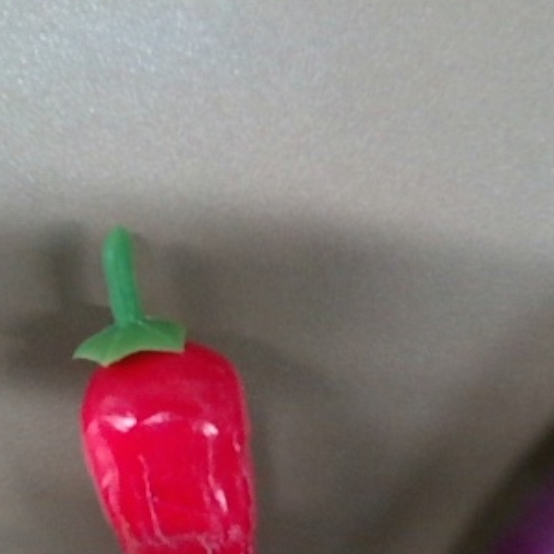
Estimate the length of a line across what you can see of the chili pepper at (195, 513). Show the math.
Real span ~ 2.4 cm
Edges: (109, 520), (253, 509)
Span in pixels = sqrt((253 - 109)**2 + (520 - 509)**2) = 144 px
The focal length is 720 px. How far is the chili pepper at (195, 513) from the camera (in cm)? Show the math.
Distance from the camera = focal length * real span / span in pixels = 720 * 2.4 / 144 = 12.0 cm
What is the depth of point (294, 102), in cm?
12.8
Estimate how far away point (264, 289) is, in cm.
13.8
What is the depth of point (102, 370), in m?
0.12
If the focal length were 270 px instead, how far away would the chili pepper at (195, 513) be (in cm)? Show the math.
Distance from the camera = focal length * real span / span in pixels = 270 * 2.4 / 144 = 4.5 cm
